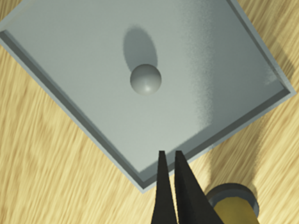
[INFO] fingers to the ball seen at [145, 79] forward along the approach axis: 23 centimeters
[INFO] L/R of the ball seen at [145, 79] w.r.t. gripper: left
